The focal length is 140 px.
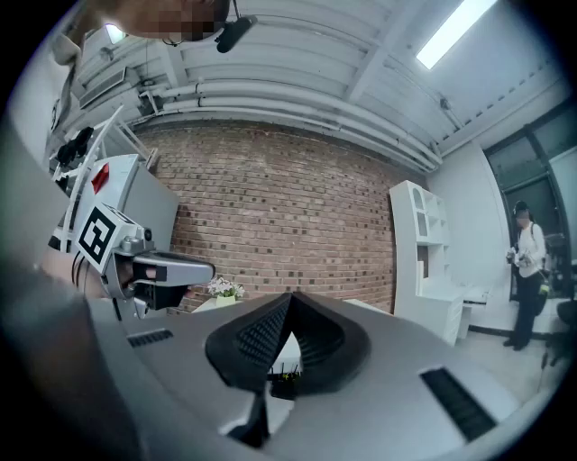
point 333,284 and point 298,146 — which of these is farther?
point 298,146

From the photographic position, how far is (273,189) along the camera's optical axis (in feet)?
3.876

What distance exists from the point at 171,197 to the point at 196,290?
0.724 metres

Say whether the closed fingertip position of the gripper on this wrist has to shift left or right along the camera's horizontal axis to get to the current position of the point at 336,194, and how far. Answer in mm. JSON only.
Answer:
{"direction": "right", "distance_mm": 432}

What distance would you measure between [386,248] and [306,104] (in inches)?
70.77

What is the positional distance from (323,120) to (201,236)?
5.617 ft

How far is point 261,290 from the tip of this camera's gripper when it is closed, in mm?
1007

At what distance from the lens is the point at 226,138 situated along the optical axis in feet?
3.917

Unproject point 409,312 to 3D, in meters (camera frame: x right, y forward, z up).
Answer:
(1.114, 0.955, -0.832)

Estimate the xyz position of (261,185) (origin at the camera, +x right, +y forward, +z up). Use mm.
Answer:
(-291, 1166, 376)

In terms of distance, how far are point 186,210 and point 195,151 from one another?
0.632 m

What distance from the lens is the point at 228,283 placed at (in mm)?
807

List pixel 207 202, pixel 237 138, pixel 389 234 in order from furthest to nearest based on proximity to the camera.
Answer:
pixel 389 234
pixel 237 138
pixel 207 202

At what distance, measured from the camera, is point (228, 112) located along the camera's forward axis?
1199mm

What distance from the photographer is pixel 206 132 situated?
3.798 ft

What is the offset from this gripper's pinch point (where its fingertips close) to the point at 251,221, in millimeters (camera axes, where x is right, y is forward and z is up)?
(-339, 972, 96)

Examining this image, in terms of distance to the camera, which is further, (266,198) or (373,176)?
(373,176)

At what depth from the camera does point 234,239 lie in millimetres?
1019

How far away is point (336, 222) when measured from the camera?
1.257m

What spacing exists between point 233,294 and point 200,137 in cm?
156.7

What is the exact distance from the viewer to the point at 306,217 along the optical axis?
119.6cm

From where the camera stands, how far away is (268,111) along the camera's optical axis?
1.194 meters

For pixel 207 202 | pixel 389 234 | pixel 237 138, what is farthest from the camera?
pixel 389 234

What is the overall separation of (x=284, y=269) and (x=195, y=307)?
754mm

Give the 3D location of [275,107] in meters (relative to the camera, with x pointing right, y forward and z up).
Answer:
(-0.203, 1.158, 1.262)

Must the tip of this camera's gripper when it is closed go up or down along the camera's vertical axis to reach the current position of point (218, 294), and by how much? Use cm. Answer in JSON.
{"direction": "down", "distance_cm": 38.1}
